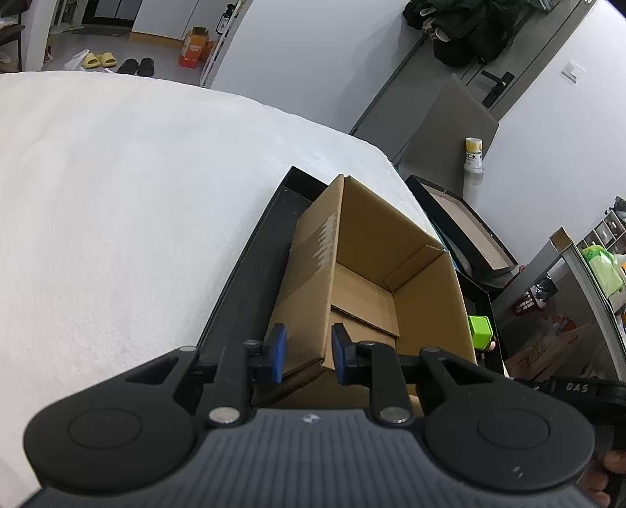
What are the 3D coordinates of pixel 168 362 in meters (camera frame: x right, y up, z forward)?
(-0.045, -0.032, 0.082)

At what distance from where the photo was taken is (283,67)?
1.246 meters

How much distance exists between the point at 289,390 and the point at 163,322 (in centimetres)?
11.7

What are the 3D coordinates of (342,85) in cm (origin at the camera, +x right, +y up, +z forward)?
(17.6, 97.3, 140.3)

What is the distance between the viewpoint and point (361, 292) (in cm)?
32.0

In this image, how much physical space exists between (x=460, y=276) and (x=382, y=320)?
0.716 ft

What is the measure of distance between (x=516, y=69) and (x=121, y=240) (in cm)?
140.0

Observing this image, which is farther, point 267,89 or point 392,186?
point 267,89

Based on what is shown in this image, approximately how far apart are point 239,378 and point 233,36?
1.506 meters

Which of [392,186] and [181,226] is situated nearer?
[181,226]

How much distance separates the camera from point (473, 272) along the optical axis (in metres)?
0.610

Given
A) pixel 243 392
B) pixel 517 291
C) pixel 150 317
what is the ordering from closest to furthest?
pixel 243 392, pixel 150 317, pixel 517 291

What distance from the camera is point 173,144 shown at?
0.339m

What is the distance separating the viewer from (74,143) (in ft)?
0.826

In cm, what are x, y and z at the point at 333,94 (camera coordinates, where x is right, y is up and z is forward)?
(13.2, 93.1, 144.1)

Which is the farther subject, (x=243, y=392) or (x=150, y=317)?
(x=150, y=317)

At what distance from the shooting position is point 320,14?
3.398 ft

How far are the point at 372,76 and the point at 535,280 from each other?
1405 millimetres

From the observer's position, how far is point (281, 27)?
106.3 centimetres

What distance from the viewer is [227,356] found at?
88 millimetres

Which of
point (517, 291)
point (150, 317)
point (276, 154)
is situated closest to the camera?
point (150, 317)

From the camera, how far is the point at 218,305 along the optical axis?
0.719 ft

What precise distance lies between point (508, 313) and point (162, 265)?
0.816 m
